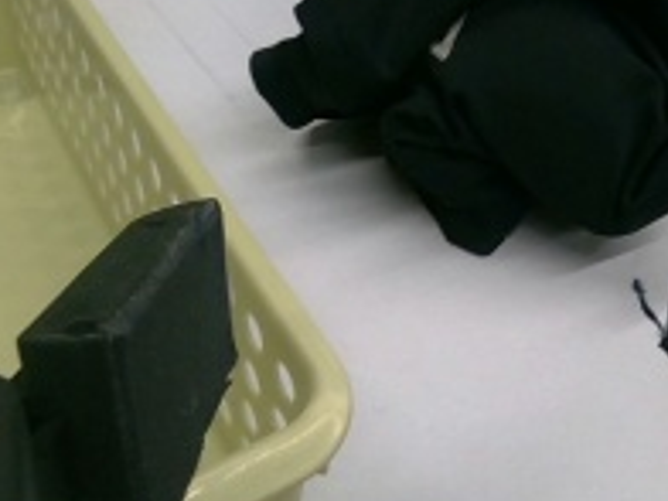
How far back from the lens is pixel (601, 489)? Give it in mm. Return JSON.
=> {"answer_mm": 217}
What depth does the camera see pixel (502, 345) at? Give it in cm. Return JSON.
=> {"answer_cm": 25.6}
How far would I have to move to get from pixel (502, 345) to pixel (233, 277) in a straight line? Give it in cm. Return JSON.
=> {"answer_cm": 12.3}
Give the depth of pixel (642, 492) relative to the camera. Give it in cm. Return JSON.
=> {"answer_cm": 21.6}
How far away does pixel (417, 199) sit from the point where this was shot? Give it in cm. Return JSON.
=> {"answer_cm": 31.2}
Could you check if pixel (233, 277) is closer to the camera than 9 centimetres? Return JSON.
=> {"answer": false}
